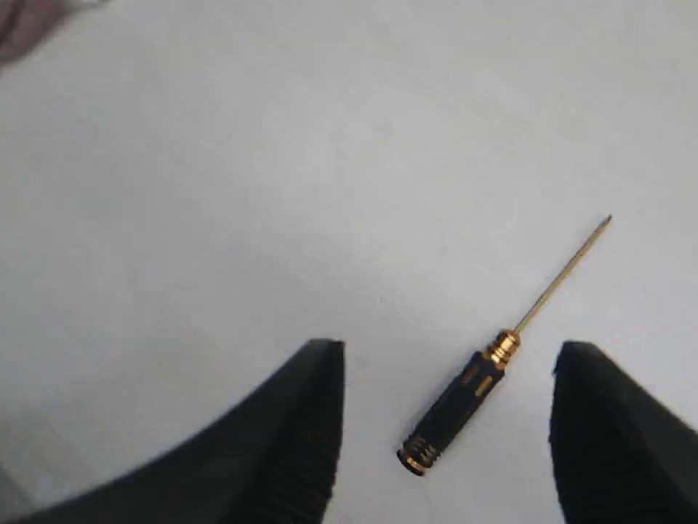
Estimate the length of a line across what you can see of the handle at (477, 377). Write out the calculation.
Actual size ≈ 17.5 cm
Edge pixels: (406, 467), (609, 215)
Size in the image = √((609 − 406)² + (467 − 215)²) = 324 px
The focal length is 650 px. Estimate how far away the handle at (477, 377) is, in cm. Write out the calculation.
Depth = focal length × actual size ÷ size in the image = 650 × 17.5 ÷ 324 = 35.1 cm
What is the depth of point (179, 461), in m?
0.07
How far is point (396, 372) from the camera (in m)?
0.36
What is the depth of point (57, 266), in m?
0.39
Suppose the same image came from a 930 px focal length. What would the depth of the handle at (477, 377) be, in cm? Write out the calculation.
Depth = focal length × actual size ÷ size in the image = 930 × 17.5 ÷ 324 = 50.2 cm
